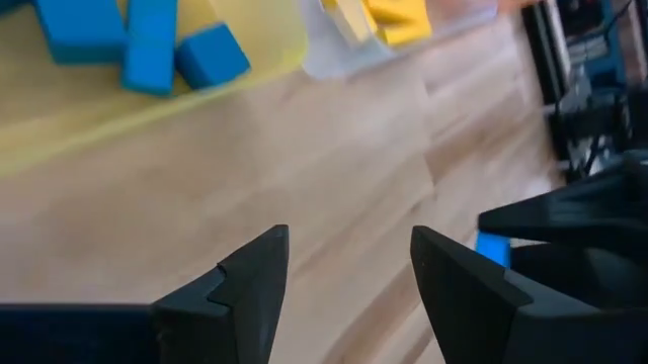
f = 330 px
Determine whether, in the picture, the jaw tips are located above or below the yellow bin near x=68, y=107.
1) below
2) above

1

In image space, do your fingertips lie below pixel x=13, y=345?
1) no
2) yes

1

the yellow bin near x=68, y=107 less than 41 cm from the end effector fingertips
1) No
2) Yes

2

